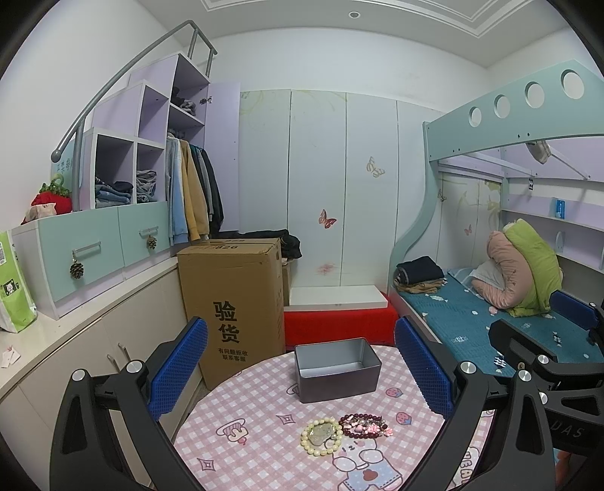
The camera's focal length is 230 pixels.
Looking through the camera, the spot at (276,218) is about 65 in away.
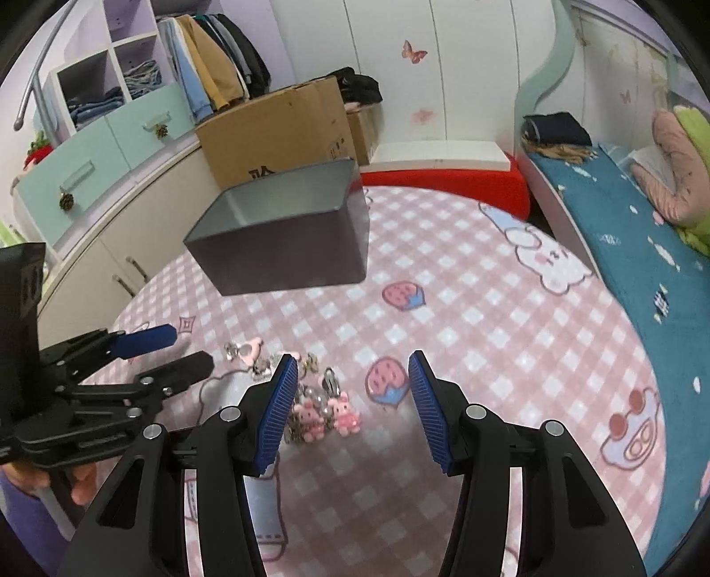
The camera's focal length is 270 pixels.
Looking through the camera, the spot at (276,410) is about 3 in away.
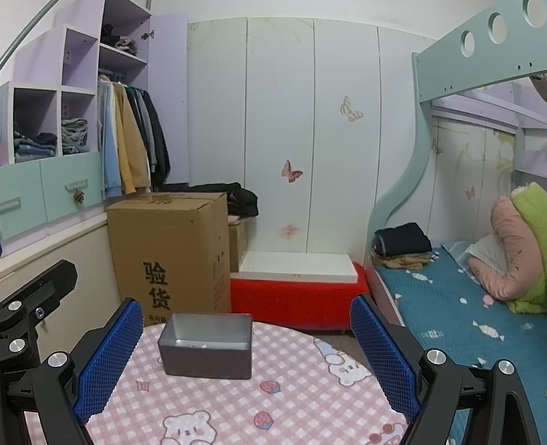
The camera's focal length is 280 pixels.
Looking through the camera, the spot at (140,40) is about 54 in away.
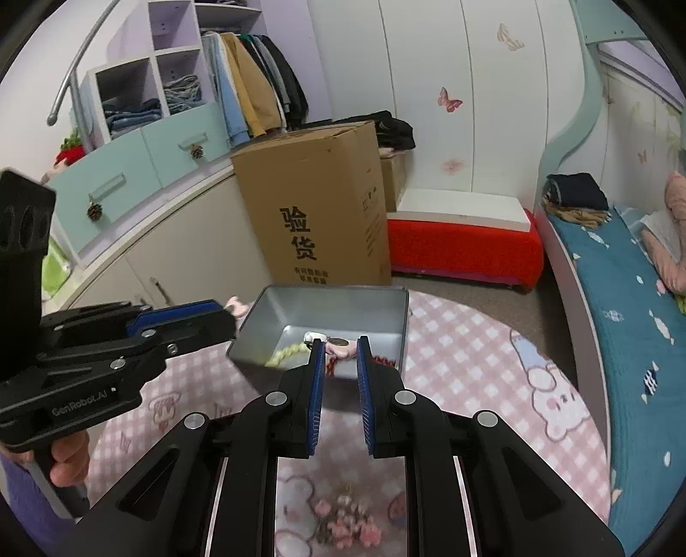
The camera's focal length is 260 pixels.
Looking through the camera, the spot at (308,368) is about 4 in away.
